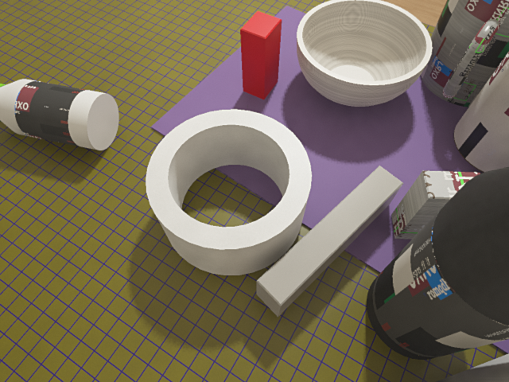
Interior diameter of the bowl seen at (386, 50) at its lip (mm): 97 millimeters
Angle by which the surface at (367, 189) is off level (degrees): 0°
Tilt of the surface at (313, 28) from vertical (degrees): 11°
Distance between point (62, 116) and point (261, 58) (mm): 154 millimeters
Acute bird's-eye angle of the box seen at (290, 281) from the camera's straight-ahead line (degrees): 47°
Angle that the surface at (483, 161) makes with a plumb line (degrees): 0°
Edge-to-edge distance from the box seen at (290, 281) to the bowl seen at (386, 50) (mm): 58 millimeters
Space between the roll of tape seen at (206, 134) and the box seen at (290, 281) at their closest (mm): 7 millimeters
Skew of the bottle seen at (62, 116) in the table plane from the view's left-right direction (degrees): 13°
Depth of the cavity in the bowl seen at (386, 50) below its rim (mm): 47 millimeters
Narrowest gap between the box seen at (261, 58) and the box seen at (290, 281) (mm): 119 millimeters
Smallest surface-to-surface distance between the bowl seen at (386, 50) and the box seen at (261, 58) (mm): 13 millimeters
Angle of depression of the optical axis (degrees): 60°
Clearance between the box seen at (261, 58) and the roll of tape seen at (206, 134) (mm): 57 millimeters
